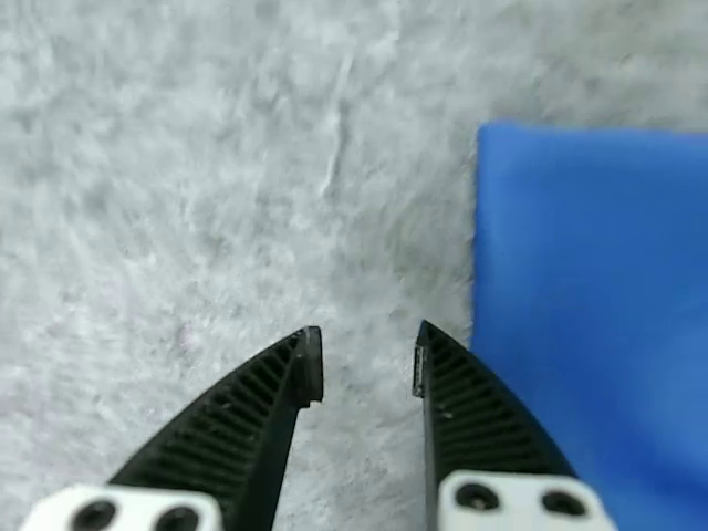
Seen from the camera, the surface at column 73, row 149 lies at a depth of five inches.
Straight-line distance, the surface at column 48, row 329 to the surface at column 544, row 155: six inches.
From the look of it, the surface at column 101, row 216 is six inches from the camera.
Relative to the camera, the surface at column 357, row 41 sits at a depth of five inches.
The 3D distance between the surface at column 357, row 41 and the surface at column 695, row 334 comes to five inches.
From where the picture was taken, the surface at column 271, row 200 is about six inches away.
